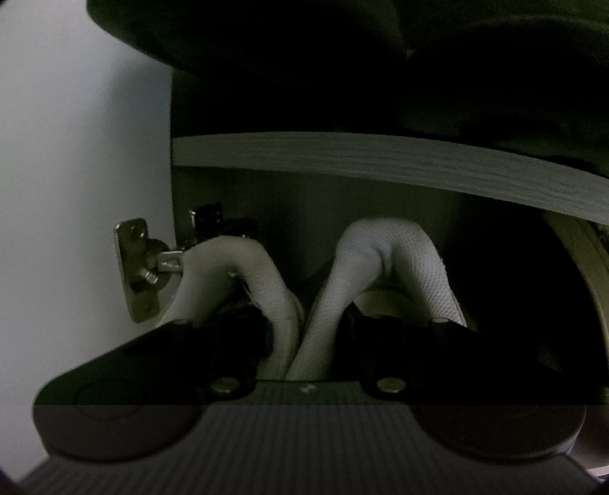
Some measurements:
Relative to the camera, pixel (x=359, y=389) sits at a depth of 61 millimetres.
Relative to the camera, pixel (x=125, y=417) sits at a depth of 44 millimetres.
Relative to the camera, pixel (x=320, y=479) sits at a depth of 37 millimetres.
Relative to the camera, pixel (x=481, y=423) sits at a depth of 43 millimetres.
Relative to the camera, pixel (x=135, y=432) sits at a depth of 41 millimetres.
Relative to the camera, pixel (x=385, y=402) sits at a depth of 56 millimetres.
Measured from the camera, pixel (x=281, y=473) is 38 millimetres away.
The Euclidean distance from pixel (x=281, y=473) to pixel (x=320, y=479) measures 7 millimetres.
